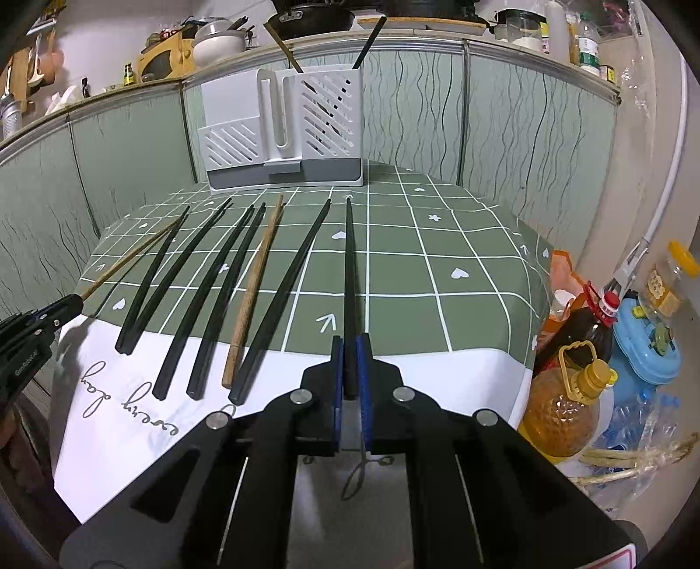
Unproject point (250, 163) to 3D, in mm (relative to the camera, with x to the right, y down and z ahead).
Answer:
(-137, -166, 340)

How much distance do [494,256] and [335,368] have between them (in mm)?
189

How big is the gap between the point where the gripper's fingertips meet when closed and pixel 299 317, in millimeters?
52

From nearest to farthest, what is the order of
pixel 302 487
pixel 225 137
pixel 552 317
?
1. pixel 302 487
2. pixel 225 137
3. pixel 552 317

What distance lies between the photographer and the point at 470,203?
308 millimetres

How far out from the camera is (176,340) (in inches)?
5.81

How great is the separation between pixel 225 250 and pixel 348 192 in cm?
18.0

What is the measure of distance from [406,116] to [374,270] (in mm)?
538

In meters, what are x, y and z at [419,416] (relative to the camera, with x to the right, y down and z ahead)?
(0.019, 0.036, 0.063)

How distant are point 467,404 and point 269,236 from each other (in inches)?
8.25

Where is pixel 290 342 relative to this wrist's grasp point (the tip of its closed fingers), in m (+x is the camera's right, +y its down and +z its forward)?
(-0.034, 0.001, 0.024)

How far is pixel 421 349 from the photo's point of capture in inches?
5.72

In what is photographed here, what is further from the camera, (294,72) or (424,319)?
(294,72)

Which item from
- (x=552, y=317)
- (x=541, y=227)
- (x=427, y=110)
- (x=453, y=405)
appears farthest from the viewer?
(x=541, y=227)

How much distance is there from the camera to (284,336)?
6.18 inches

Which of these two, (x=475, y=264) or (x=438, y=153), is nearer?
(x=475, y=264)

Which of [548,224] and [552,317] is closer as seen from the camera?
[552,317]

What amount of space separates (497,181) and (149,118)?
104.8 cm

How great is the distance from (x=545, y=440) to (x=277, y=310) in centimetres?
39.5

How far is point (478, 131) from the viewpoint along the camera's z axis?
1.661 ft

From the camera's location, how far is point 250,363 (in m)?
0.139

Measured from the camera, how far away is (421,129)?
0.563 meters

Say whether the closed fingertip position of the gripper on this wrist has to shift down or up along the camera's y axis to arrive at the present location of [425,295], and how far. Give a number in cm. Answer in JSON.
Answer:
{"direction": "up", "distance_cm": 2.6}

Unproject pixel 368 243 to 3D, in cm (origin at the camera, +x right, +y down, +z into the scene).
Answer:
(1.9, -3.2, 23.4)

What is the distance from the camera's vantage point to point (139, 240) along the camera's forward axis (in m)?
0.268

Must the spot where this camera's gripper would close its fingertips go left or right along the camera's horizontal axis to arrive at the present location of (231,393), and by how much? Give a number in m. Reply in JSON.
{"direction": "left", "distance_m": 0.062}

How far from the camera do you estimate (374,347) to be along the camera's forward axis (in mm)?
150
